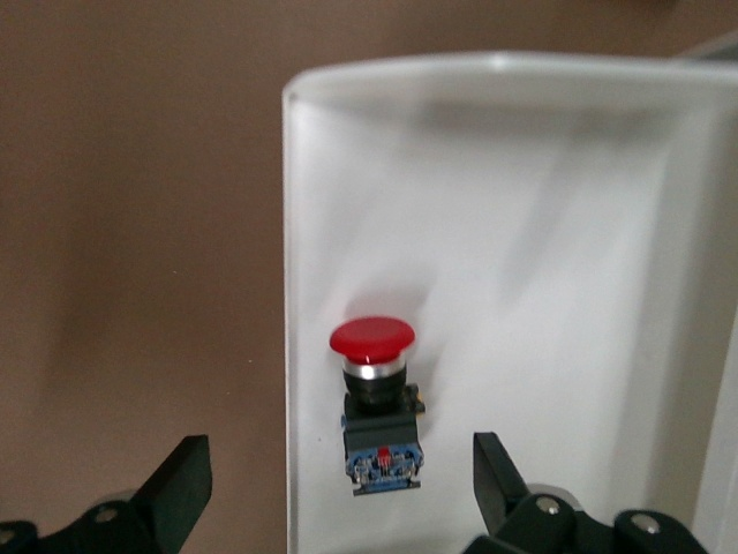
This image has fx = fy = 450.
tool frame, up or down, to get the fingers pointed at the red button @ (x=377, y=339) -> Up.
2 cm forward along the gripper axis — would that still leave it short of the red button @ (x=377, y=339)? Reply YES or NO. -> YES.
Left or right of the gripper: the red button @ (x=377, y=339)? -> right
